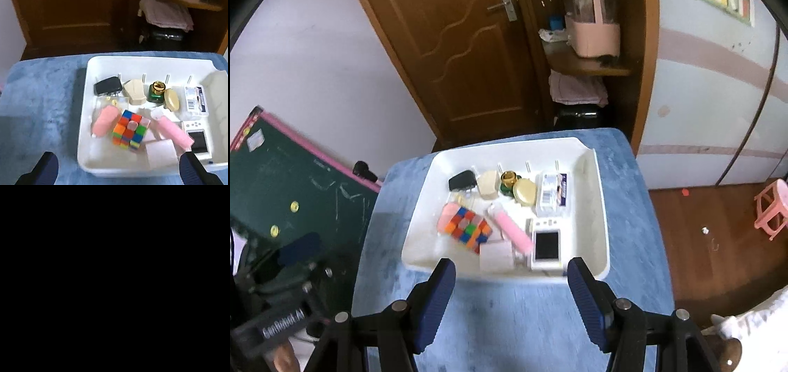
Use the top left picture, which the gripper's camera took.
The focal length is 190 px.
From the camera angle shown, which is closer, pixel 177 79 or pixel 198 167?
pixel 198 167

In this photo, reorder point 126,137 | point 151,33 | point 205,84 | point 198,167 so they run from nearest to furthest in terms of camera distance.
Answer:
point 198,167 → point 126,137 → point 205,84 → point 151,33

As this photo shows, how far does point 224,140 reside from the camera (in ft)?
1.182

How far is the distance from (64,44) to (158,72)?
1.243m

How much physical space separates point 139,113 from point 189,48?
853mm

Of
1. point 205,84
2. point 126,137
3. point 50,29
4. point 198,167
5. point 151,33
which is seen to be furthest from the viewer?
point 50,29

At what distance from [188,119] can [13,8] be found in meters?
1.354

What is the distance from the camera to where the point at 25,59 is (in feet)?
4.540

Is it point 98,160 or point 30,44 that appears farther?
point 30,44

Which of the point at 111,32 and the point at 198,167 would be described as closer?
the point at 198,167

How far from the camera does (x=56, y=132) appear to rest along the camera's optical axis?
387 mm

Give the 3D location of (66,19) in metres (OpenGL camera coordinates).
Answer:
(-0.353, 0.545, -1.322)

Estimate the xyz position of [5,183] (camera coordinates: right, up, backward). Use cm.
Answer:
(-22.3, -18.2, -31.5)

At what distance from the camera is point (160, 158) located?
32.7 cm

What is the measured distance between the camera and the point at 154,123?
393mm

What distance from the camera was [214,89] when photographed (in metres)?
0.421

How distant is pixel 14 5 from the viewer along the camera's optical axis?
1155 millimetres

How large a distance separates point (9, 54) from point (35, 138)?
1040mm

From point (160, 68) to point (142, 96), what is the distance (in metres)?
0.077

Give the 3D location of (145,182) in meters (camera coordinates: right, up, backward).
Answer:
(0.059, -0.167, -0.326)

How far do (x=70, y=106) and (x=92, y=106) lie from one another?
56 mm

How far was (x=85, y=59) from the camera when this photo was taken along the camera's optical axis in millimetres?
514

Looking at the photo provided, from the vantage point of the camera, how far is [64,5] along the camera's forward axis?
1.227 m
